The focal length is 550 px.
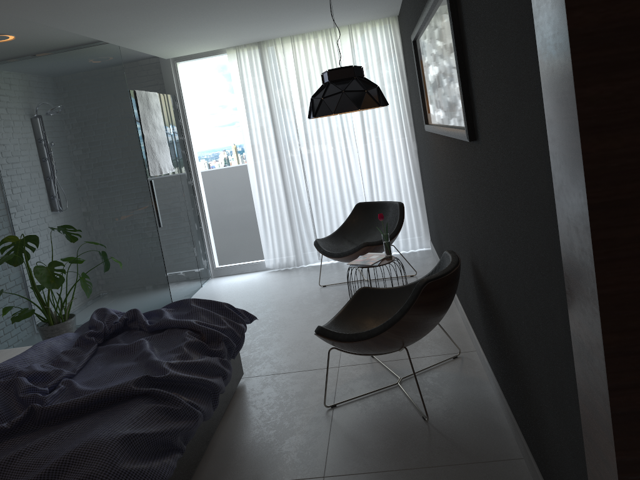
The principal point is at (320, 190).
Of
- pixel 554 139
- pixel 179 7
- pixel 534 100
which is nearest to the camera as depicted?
pixel 554 139

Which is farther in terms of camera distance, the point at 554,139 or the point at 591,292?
the point at 554,139

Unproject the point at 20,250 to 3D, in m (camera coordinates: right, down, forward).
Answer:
(-2.52, 0.51, 4.65)

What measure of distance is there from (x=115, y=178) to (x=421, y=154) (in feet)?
9.49

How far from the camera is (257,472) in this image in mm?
2520

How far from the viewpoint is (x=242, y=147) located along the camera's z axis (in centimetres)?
617

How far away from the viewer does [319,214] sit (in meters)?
6.05

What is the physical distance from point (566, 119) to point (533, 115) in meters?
0.91

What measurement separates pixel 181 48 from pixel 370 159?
2246mm

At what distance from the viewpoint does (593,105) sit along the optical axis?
554 mm

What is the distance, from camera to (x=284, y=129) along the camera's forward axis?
19.7 feet

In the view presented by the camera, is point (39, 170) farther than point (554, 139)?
Yes

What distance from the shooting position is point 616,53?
0.55 meters

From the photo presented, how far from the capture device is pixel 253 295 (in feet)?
17.6

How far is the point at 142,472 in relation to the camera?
1970 mm

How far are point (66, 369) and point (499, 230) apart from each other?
2198 millimetres

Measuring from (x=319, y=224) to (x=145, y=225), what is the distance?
1870mm

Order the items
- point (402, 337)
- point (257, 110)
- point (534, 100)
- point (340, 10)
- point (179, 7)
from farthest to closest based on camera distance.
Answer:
point (257, 110)
point (340, 10)
point (179, 7)
point (402, 337)
point (534, 100)

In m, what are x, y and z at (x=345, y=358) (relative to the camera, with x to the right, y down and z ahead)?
(0.16, 1.09, 3.58)

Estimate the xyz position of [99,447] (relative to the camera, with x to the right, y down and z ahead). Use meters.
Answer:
(-0.79, 0.92, 1.97)

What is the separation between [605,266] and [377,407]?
2565mm

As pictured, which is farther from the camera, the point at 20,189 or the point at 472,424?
the point at 20,189

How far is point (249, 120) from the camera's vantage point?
235 inches
